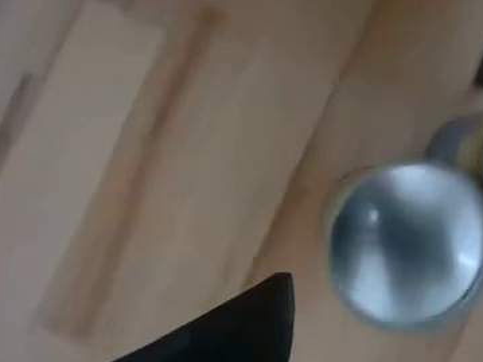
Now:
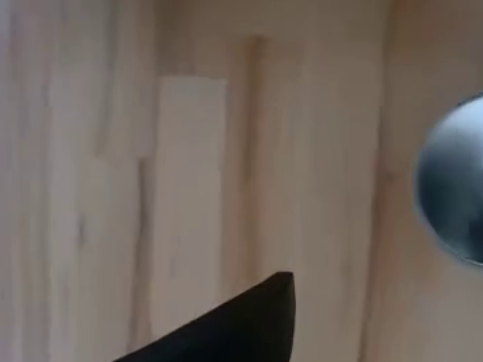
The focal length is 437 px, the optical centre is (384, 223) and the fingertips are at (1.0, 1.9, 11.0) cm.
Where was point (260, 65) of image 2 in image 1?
[207, 36]
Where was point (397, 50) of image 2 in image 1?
[352, 78]
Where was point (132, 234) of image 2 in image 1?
out of view
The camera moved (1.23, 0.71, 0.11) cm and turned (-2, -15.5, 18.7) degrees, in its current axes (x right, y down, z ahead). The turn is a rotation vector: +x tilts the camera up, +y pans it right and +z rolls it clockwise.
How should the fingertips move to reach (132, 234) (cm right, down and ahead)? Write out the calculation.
Match in image 1: out of view, so can't triangulate
Depth ≈ 27.2 cm
Right of the camera ≈ -15.9 cm
Down from the camera ≈ 0.7 cm
Offset = (right, down, depth) - fingertips = (-15.9, 0.7, 27.2) - (1.0, 1.9, 11.0) = (-16.9, -1.2, 16.2) cm
Would closing now pinch that exact spot? no
